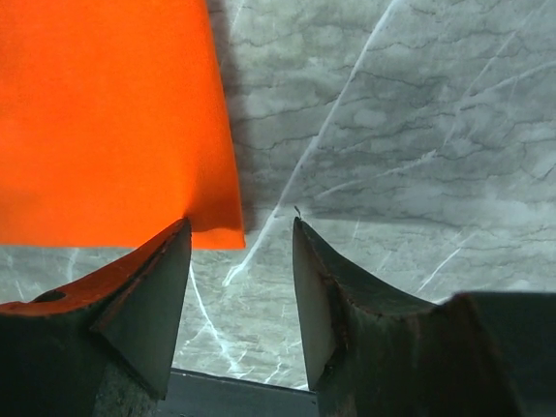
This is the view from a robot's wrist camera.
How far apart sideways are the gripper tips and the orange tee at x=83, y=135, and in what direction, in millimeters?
57 mm left.
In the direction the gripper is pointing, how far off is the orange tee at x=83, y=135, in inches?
0.8 in.
